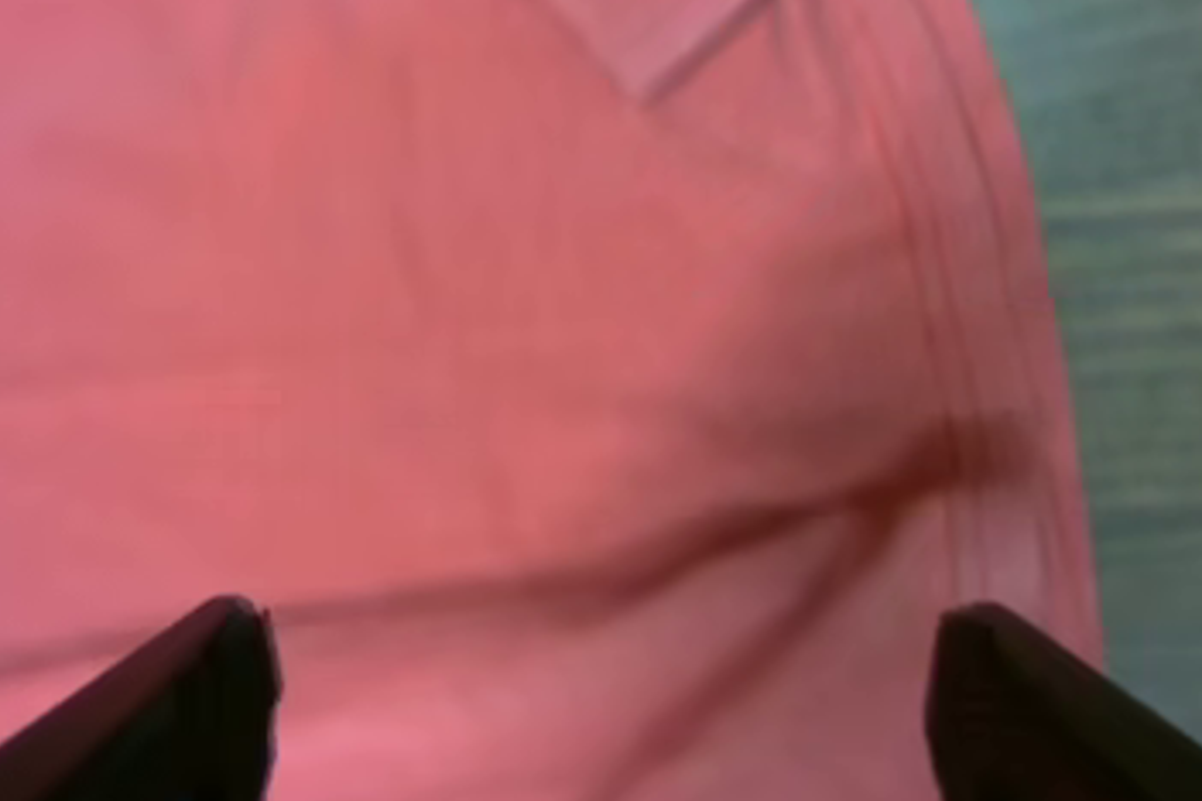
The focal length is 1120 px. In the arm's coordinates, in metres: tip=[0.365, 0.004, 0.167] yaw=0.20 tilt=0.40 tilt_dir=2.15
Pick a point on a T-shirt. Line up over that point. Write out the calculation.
T-shirt: pixel (292, 189)
Spot straight below the gripper: (716, 353)
Error right in the picture ≈ -0.110 m
Error up in the picture ≈ 0.039 m
Picture right, in the arm's axes = (cos(yaw), sin(yaw)) = (cos(0.20), sin(0.20)) = (0.980, 0.199)
Picture up, in the arm's axes = (-sin(yaw), cos(yaw)) = (-0.199, 0.980)
Move = error right · picture right + error up · picture up = -0.110 · (0.980, 0.199) + 0.039 · (-0.199, 0.980) = (-0.116, 0.016) m
New position = tip + move = (0.365, 0.004) + (-0.116, 0.016) = (0.249, 0.020) m
Distance to move = √((-0.116)² + 0.016²) = 0.117 m
Lined up to begin with (within 0.02 m)? 0.117 ≥ 0.02, so no
